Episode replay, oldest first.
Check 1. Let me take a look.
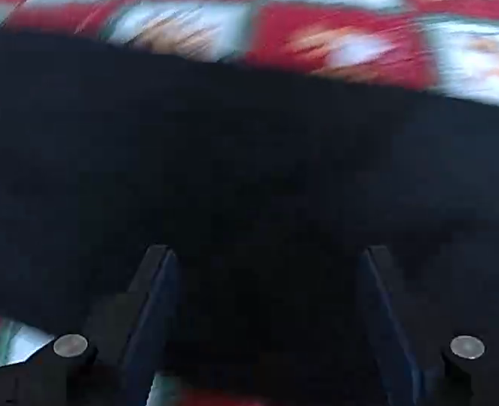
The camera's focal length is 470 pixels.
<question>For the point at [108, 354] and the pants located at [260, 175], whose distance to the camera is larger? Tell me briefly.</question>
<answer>the pants located at [260, 175]</answer>
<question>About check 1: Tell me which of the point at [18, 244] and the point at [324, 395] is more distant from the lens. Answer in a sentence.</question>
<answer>The point at [18, 244] is deeper.</answer>
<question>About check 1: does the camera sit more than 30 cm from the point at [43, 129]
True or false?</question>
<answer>False.</answer>
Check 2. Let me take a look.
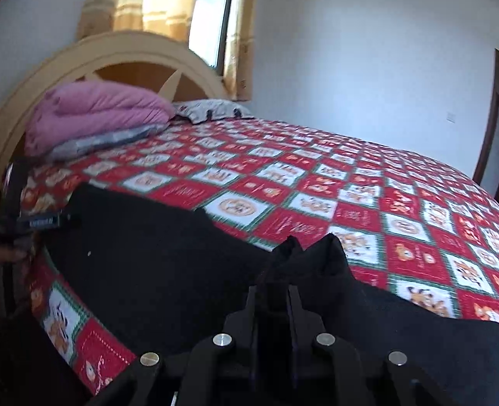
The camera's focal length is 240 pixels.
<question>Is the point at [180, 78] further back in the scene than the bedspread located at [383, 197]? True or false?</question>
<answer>True.</answer>
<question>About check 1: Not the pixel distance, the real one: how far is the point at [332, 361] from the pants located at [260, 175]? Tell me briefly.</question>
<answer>Roughly 8.0 cm.</answer>
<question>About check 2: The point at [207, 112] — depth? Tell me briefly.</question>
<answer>Close to 119.2 cm.</answer>
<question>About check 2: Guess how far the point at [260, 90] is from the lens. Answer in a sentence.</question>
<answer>It's about 239.6 cm away.</answer>
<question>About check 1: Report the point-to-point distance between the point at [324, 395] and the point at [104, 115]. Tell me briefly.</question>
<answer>15.7 cm or so.</answer>
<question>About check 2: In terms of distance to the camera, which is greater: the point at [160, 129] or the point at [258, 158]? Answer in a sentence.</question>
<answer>The point at [160, 129] is the farther one.</answer>
